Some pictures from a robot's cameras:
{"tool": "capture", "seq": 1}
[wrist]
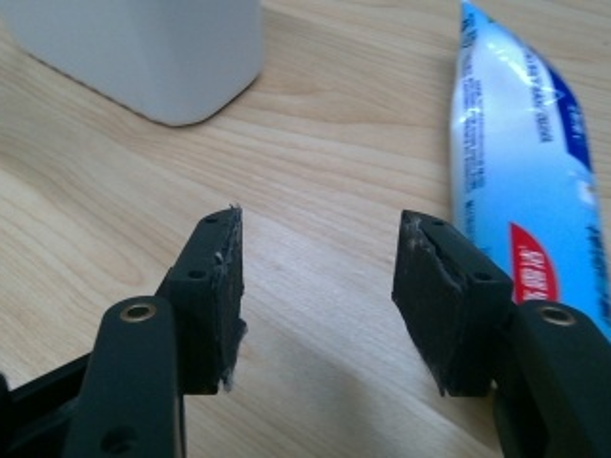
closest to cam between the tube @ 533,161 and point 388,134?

The tube @ 533,161.

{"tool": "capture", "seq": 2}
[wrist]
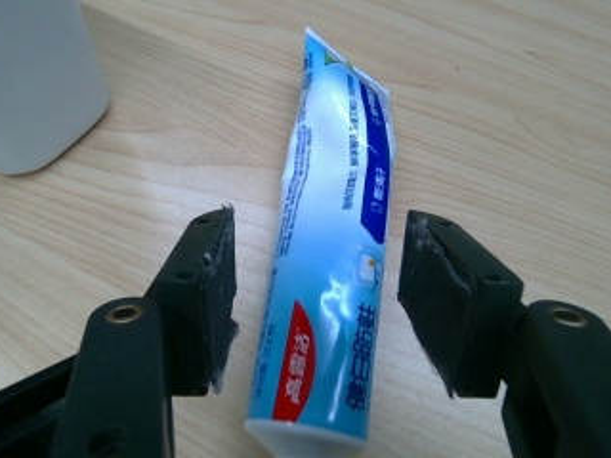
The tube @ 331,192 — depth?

16.0 centimeters.

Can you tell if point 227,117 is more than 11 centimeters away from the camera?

Yes.

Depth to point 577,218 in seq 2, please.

20.3 centimeters.

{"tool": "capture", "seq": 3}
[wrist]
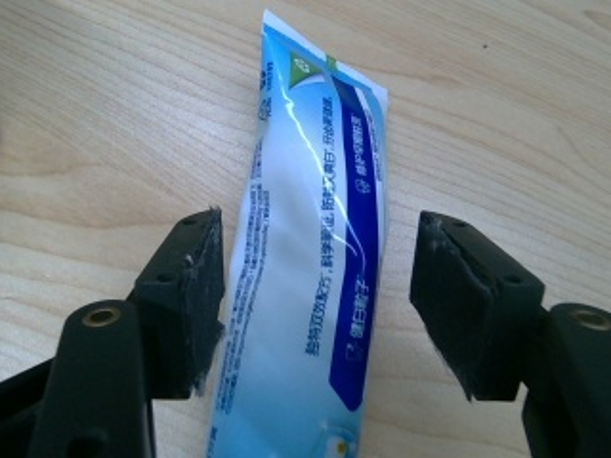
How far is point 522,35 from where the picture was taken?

18.1 centimeters.

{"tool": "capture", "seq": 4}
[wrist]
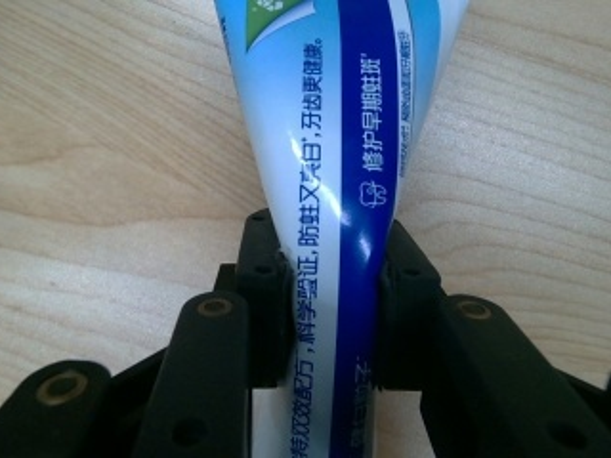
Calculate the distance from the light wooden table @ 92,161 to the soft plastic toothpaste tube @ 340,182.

8.5 centimeters.

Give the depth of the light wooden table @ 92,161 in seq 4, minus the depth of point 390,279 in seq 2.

-5.8 centimeters.

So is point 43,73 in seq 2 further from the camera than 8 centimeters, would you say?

Yes.

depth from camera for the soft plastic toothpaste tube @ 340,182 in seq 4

7.1 centimeters.

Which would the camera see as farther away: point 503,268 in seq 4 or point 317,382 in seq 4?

Point 503,268 in seq 4.

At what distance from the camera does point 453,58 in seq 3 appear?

17.4 centimeters.

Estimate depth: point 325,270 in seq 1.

15.3 centimeters.

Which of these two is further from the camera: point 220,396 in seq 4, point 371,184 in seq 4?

Point 371,184 in seq 4.

